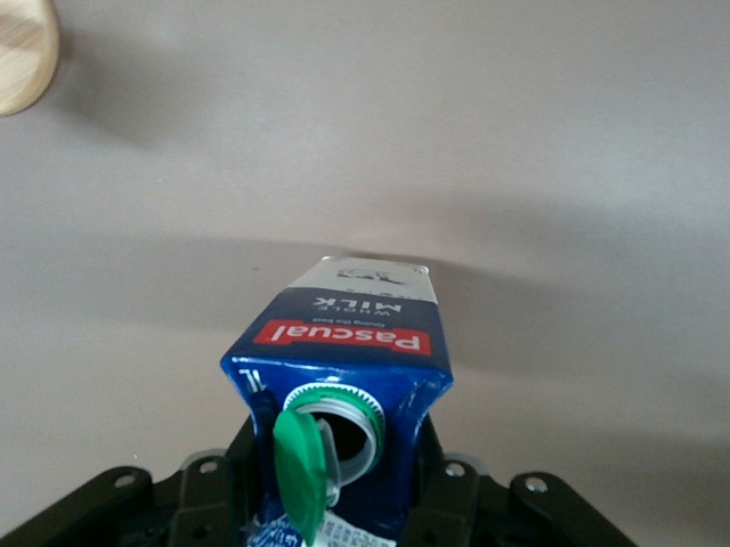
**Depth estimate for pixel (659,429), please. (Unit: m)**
0.398m

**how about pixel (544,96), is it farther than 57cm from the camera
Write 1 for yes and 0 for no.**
0

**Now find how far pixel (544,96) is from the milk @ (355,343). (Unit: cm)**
28.8cm

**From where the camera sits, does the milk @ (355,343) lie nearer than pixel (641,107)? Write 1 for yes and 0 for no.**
1

